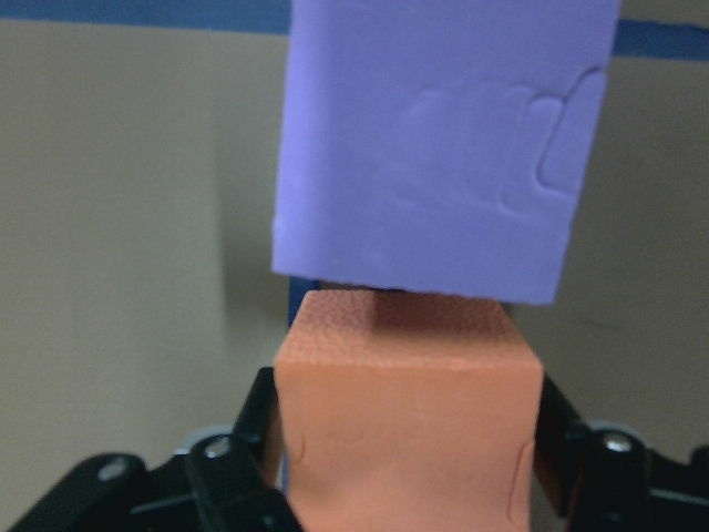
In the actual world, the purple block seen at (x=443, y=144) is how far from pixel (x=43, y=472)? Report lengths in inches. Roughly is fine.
8 inches or so.
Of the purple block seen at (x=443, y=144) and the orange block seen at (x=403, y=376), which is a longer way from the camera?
The orange block is deeper.
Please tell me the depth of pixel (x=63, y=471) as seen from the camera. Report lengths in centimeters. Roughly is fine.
Estimated at 21 centimeters.
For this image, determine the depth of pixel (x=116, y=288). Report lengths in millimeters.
Somewhere near 194 millimeters.
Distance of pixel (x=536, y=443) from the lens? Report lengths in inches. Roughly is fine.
Roughly 5 inches.
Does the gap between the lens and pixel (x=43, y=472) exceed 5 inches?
yep
